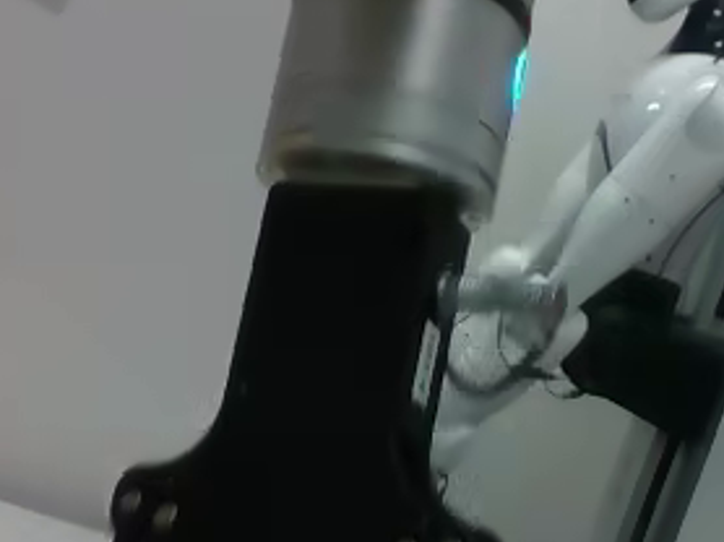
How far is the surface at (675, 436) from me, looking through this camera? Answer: It's 204.4 centimetres away.
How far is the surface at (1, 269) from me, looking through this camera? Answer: It's 83.6 centimetres away.
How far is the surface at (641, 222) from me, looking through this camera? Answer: It's 190.4 centimetres away.
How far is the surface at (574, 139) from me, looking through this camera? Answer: It's 279.6 centimetres away.
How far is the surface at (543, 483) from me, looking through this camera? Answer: It's 282.1 centimetres away.
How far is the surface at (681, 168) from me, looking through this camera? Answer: It's 188.9 centimetres away.
